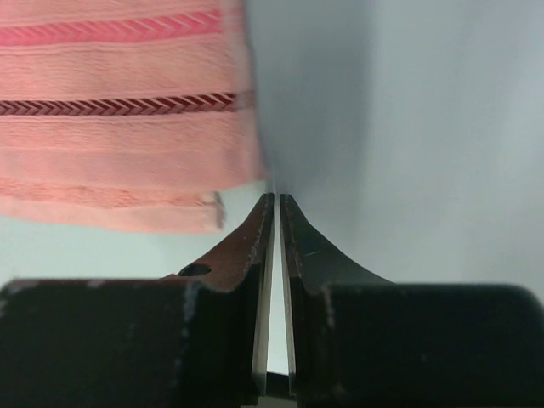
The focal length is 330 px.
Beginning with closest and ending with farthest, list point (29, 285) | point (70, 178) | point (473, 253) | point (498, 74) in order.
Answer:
1. point (29, 285)
2. point (498, 74)
3. point (473, 253)
4. point (70, 178)

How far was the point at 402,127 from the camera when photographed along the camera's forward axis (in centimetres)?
12.5

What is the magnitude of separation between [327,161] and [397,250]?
0.165 ft

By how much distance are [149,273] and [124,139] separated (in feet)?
0.27

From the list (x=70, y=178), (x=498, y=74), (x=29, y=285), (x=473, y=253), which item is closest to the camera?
(x=29, y=285)

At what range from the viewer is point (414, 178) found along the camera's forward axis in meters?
0.13

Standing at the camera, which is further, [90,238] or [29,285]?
[90,238]

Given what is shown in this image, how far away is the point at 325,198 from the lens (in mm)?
145

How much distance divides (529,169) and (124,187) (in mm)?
178

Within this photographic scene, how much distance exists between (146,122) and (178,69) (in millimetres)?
29

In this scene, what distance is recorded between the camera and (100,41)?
5.26 inches

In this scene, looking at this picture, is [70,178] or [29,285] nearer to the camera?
[29,285]

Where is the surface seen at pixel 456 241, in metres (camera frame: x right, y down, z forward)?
(0.075, 0.015, 0.138)

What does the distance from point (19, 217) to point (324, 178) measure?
7.41 inches

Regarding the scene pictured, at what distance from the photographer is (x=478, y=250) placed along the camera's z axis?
0.449 feet

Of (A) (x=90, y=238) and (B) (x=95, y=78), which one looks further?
(A) (x=90, y=238)

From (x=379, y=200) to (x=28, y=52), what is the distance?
0.529 ft

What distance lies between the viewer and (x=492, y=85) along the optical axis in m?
0.11

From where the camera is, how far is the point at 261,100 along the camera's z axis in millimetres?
134

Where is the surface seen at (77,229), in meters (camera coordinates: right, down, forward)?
(-0.117, 0.014, 0.195)

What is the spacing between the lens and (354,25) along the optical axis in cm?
11.6

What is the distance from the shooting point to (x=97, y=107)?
146mm

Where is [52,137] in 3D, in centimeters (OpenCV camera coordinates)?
(-10.8, -3.3, 15.8)
